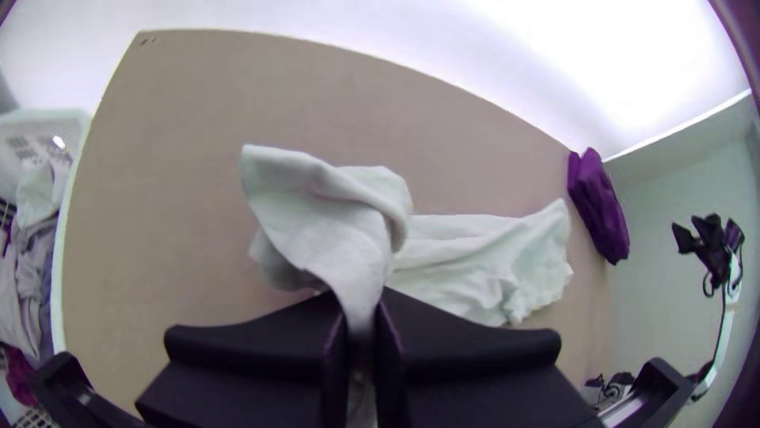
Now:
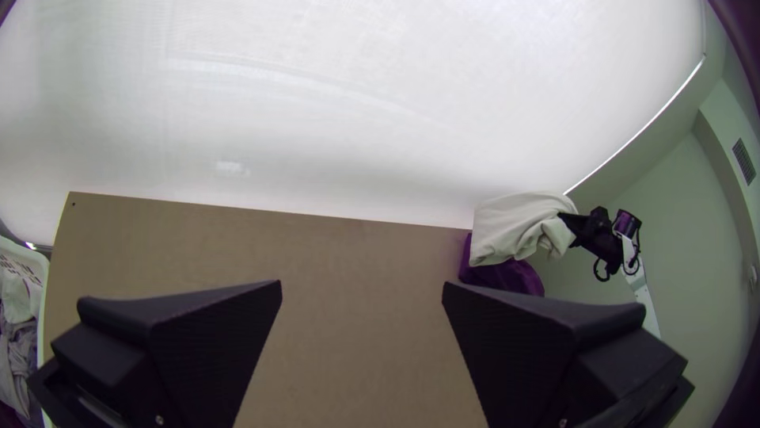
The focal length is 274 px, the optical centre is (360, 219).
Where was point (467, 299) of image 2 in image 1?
on the gripper
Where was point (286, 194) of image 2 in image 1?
[423, 62]
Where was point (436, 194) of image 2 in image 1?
[551, 104]
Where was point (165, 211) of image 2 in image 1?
[292, 45]
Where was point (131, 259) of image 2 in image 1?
[241, 93]
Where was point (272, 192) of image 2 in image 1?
[410, 57]
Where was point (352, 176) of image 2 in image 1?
[495, 58]
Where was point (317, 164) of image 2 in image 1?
[470, 34]
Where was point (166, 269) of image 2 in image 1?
[297, 107]
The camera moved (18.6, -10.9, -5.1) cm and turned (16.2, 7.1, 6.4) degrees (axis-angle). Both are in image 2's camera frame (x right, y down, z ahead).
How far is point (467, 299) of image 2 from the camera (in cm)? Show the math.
Match in image 1: it moves with the camera, so can't triangulate
Depth by eye ≈ 8.8 cm
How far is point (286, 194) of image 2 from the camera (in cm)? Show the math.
Match in image 1: (423, 62)
Lens distortion: too large to triangulate
Depth by eye ≈ 55.3 cm
